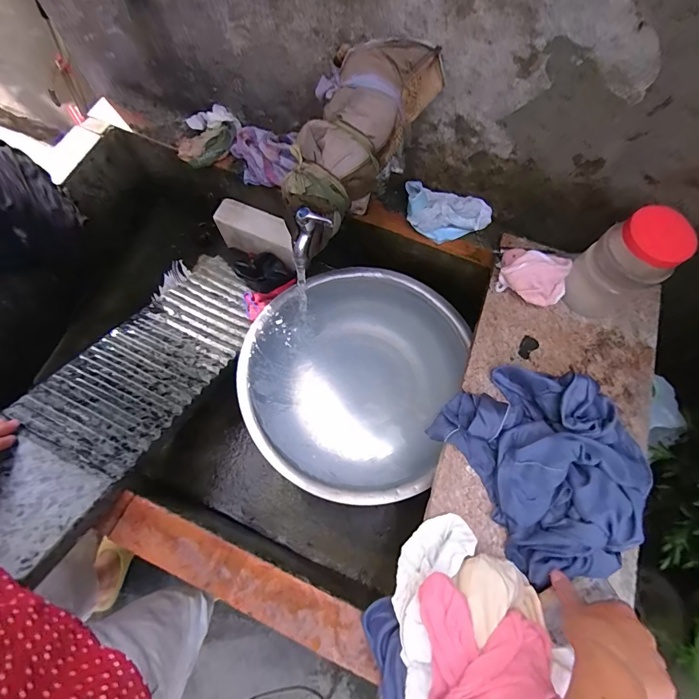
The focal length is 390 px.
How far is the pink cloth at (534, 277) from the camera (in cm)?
63.3
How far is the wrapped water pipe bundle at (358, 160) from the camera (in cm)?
54.3
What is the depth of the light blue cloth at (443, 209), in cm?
70.5
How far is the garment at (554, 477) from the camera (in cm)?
53.6
